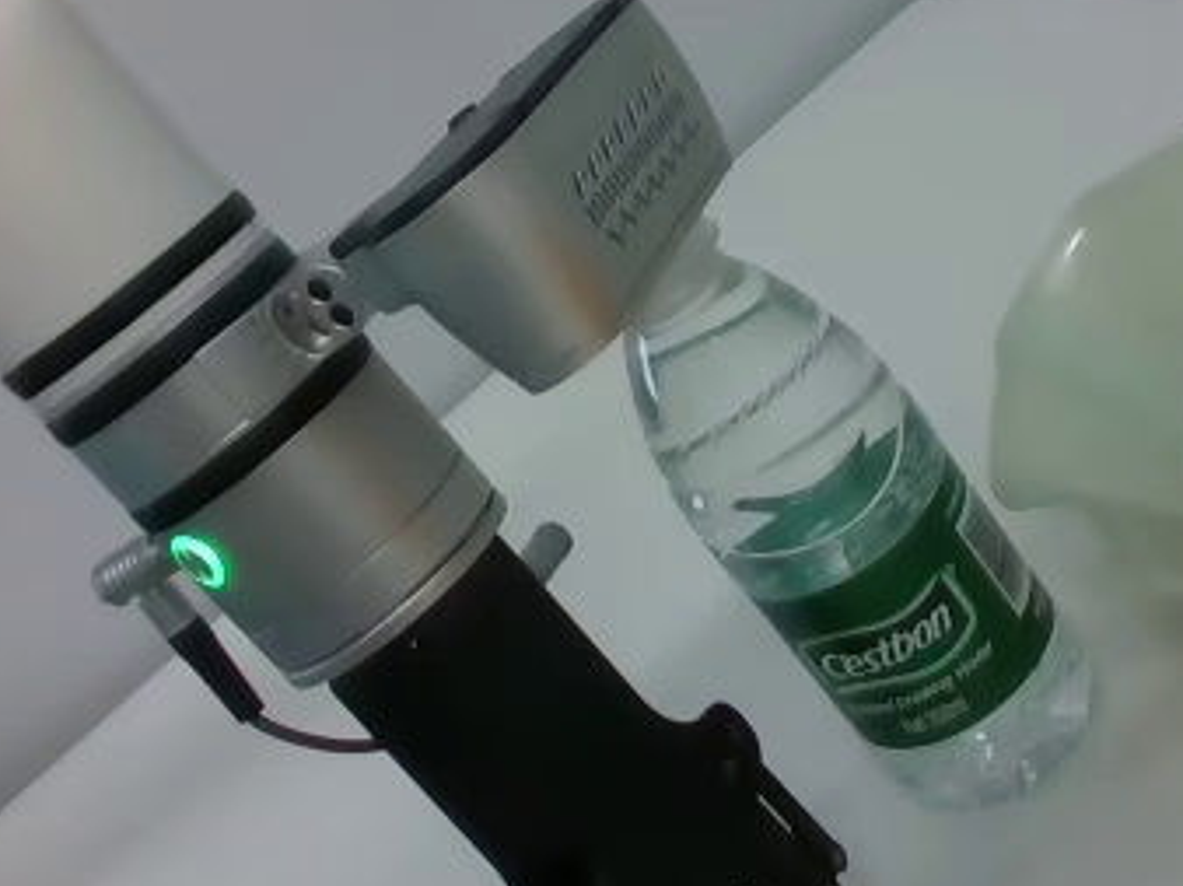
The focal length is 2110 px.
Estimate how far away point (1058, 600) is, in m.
0.569
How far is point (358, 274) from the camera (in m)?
0.407
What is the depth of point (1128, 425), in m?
0.561
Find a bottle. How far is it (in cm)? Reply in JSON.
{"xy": [803, 460], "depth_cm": 47.6}
